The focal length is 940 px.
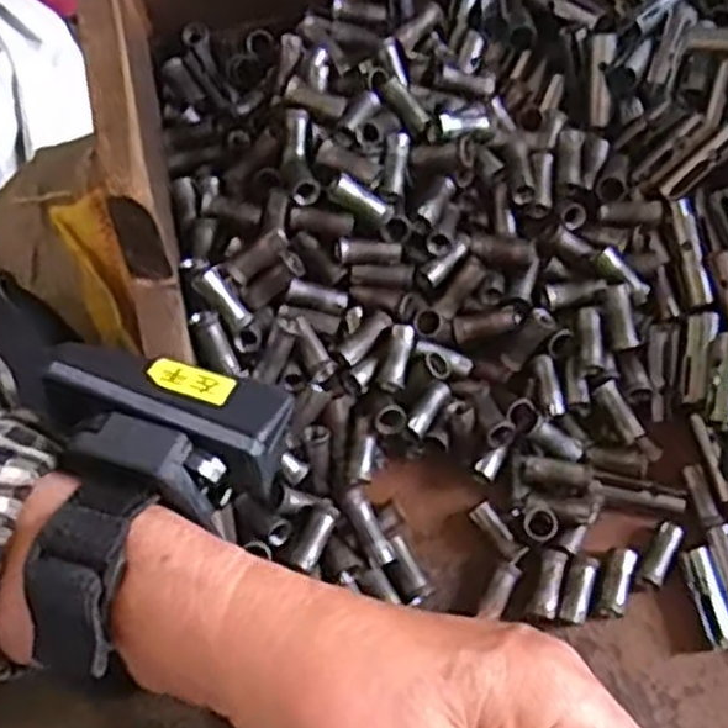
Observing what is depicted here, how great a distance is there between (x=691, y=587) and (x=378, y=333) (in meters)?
0.152

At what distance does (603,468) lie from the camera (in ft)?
1.172

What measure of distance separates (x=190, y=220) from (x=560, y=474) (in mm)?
177

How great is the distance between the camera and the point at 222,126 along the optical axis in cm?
40.6

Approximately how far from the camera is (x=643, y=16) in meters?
0.387

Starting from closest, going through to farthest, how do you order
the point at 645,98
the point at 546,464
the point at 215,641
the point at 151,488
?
the point at 215,641, the point at 151,488, the point at 546,464, the point at 645,98

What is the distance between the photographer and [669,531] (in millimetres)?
350

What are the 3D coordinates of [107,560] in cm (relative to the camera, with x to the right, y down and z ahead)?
(-6.5, 5.0, 24.0)

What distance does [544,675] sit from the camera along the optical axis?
0.767 ft

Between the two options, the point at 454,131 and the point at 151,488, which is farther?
the point at 454,131

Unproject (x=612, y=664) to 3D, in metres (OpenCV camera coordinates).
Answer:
(0.092, 0.111, 0.343)

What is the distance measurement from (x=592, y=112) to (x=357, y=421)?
16.5cm

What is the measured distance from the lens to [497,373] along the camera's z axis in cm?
37.4

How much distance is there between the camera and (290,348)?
1.175 feet

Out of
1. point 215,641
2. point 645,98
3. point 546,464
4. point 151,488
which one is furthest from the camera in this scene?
point 645,98

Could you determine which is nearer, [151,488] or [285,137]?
[151,488]

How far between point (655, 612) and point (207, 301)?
0.203m

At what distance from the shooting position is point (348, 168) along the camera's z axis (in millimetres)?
356

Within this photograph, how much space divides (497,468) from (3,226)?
0.926 feet

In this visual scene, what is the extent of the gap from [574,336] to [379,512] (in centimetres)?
10.1

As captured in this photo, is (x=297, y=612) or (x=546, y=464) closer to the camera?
(x=297, y=612)

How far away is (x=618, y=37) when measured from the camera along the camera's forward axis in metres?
0.387

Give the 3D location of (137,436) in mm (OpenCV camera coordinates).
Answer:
(-62, 20, 260)
